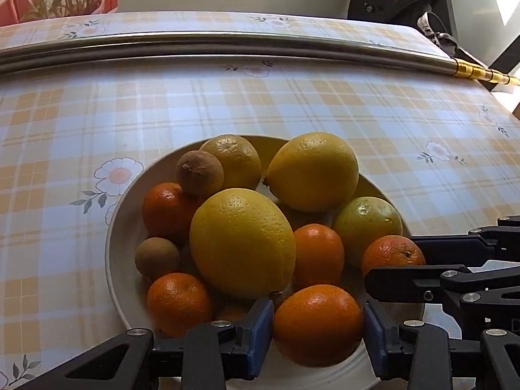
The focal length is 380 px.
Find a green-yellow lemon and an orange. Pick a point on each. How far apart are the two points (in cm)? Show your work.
Green-yellow lemon: at (366, 222), depth ≈ 23.3 cm
Orange: at (318, 323), depth ≈ 12.8 cm
Offset across the image ≈ 4.5 cm
Depth offset = 23.3 − 12.8 = 10.5 cm
Straight-line distance = √(offset across the image² + depth offset²) = √(4.5² + 10.5²) = 11.4 cm
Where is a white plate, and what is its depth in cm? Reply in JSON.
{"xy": [116, 240], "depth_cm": 19.1}
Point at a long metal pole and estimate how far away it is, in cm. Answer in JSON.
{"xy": [272, 44], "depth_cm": 40.5}
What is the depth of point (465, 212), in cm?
33.9
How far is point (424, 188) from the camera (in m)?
0.343
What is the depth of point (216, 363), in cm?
8.1
